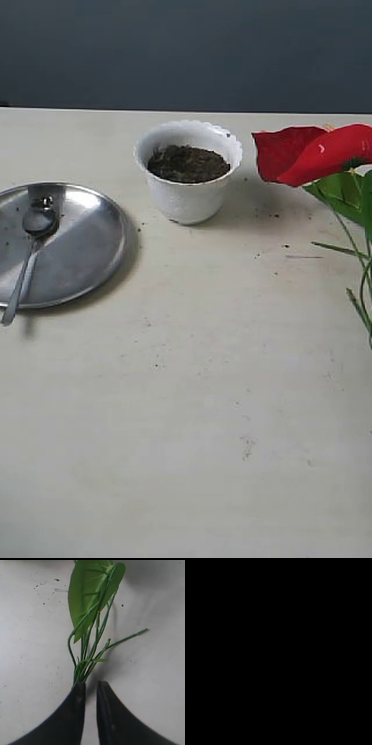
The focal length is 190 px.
[INFO] further back: the spot at pixel (81, 708) or the spot at pixel (52, 731): the spot at pixel (81, 708)
[INFO] larger camera distance the stem @ (85, 664) or the spot at pixel (26, 673): the spot at pixel (26, 673)
[INFO] the spot at pixel (137, 678) camera depth: 30.6cm
[INFO] the spot at pixel (168, 670) camera distance: 30.1cm
[INFO] the stem @ (85, 664) to the spot at pixel (63, 666) straight line: 6.5cm
